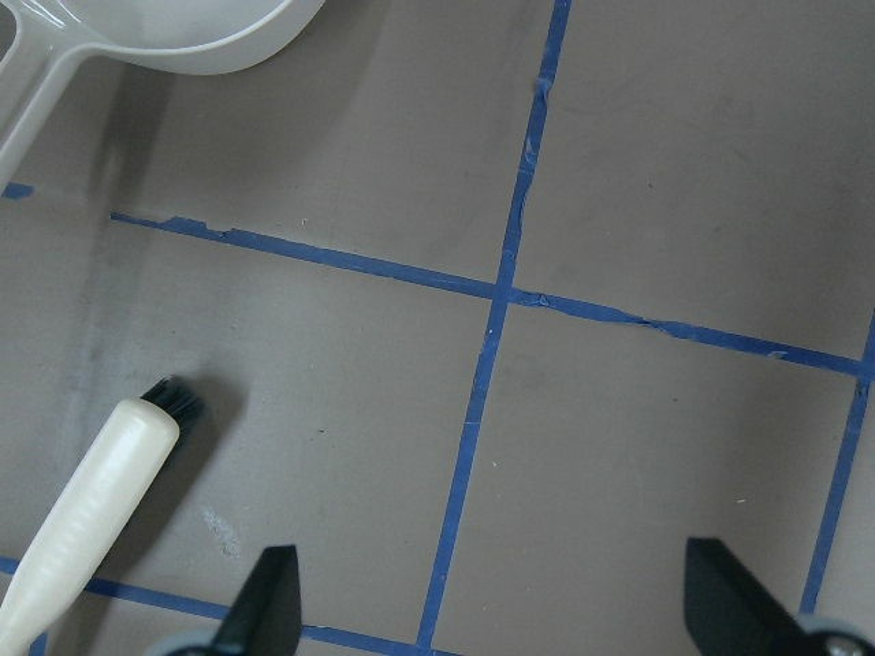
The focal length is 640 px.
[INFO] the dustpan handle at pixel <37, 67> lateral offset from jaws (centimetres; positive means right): -22.3
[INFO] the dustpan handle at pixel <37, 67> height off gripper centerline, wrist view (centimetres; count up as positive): 17.4
